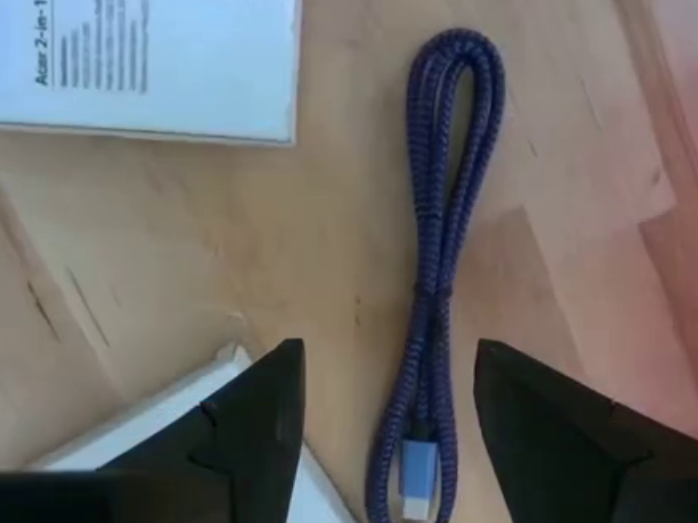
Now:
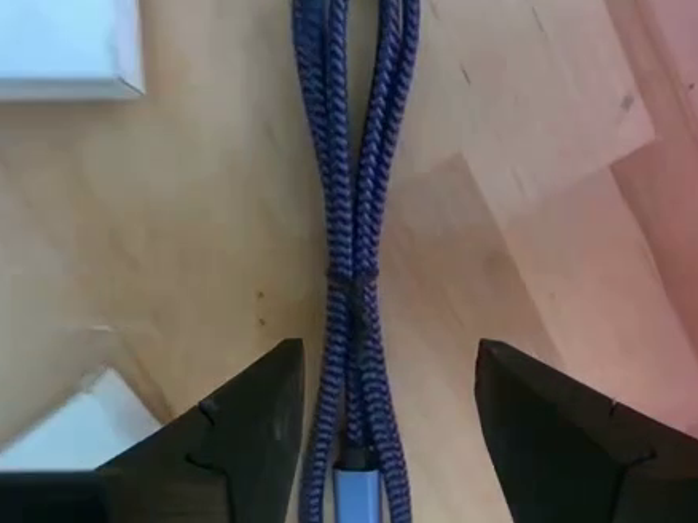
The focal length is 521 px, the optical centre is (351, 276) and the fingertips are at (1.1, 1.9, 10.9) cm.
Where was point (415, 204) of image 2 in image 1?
[483, 244]
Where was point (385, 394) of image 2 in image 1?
[448, 385]
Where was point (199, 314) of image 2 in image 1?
[311, 312]
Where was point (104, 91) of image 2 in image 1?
[266, 143]
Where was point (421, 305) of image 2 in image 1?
[482, 320]
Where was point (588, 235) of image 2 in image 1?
[616, 277]
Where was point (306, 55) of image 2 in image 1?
[418, 129]
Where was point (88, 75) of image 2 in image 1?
[261, 136]
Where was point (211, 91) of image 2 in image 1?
[341, 147]
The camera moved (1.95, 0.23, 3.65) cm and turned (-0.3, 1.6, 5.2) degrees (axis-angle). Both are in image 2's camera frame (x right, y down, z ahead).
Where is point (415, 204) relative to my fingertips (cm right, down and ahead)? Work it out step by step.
In image 1: (483, 244)
Lens distortion: small
Without the rotation = (483, 244) rotated by (0.3, -1.6, -5.2) degrees = (464, 230)
Shift in x = 464 - 415 = 49 px
Pixels from centre = 464 - 351 = 113 px
Depth = (focal length · move right - pixels from centre · move ahead) / shift = (521 · 1.95 - 113 · 3.65) / 49 = (1015.95 - 412.45) / 49 = 603.5 / 49 = 12.3 cm
Right of the camera = (x - centre x) · depth / focal length = (415 - 351) · 12.3 / 521 = 1.5 cm
Down from the camera = (y - centre y) · depth / focal length = (204 - 276) · 12.3 / 521 = -1.7 cm
Offset = (right, down, depth) - fingertips = (1.5, -1.7, 12.3) - (1.1, 1.9, 10.9) = (0.4, -3.6, 1.4) cm
Is that point where the fingertips would close? no
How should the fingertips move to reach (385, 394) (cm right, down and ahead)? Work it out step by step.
In image 1: (448, 385)
Lens distortion: small
Without the rotation = (448, 385) rotated by (0.3, -1.6, -5.2) degrees = (442, 373)
Shift in x = 442 - 385 = 57 px
Pixels from centre = 442 - 351 = 91 px
Depth = (focal length · move right - pixels from centre · move ahead) / shift = (521 · 1.95 - 91 · 3.65) / 57 = (1015.95 - 332.15) / 57 = 683.8 / 57 = 12.0 cm
Right of the camera = (x - centre x) · depth / focal length = (385 - 351) · 12.0 / 521 = 0.8 cm
Down from the camera = (y - centre y) · depth / focal length = (394 - 276) · 12.0 / 521 = 2.7 cm
Offset = (right, down, depth) - fingertips = (0.8, 2.7, 12.0) - (1.1, 1.9, 10.9) = (-0.3, 0.8, 1.1) cm
Is that point where the fingertips would close? maybe
